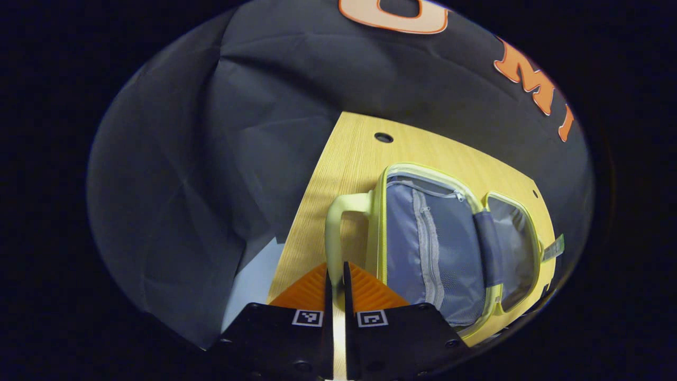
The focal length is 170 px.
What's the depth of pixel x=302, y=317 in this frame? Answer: Roughly 2.3 inches.
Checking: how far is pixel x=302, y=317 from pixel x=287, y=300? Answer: Roughly 0.9 inches.
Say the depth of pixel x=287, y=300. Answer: Roughly 3.0 inches.
